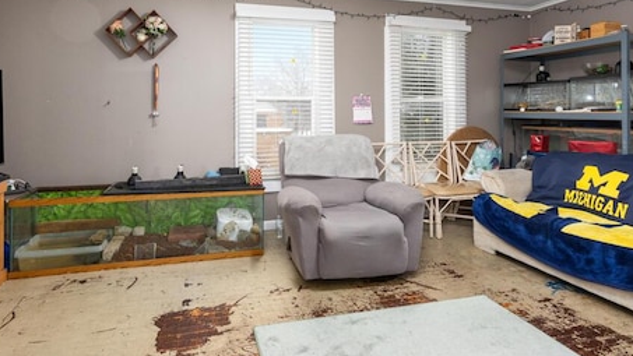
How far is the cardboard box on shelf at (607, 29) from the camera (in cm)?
340.2
